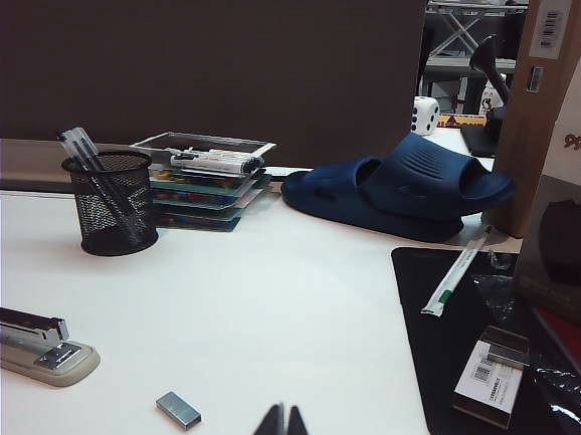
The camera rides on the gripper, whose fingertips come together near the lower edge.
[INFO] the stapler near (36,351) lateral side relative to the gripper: left
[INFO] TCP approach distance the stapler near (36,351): 18 cm
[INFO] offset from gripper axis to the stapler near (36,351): left: 21 cm; down: 17 cm
